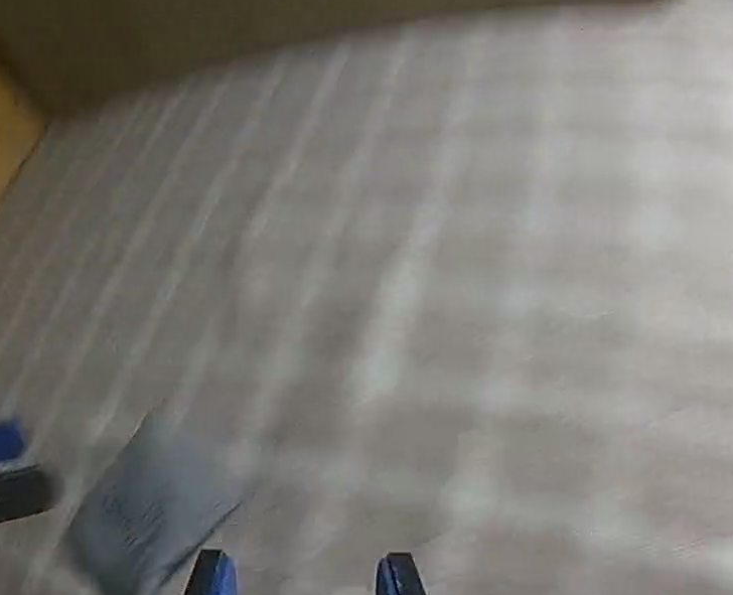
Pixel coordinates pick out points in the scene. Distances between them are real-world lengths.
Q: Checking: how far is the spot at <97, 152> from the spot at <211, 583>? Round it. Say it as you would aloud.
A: forty-five centimetres
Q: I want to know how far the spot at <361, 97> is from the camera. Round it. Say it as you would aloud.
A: thirty-five centimetres
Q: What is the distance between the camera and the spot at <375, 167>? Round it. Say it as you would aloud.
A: thirty-one centimetres
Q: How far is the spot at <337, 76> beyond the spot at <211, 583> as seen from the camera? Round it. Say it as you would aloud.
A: twenty-eight centimetres
